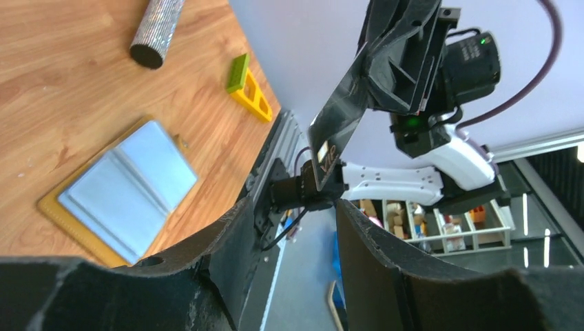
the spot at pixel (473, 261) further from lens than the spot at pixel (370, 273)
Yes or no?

yes

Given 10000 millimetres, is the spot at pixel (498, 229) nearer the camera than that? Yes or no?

yes

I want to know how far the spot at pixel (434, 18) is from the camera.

approximately 240 millimetres

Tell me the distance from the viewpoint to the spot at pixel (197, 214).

approximately 402 millimetres

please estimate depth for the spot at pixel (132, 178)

approximately 307 millimetres

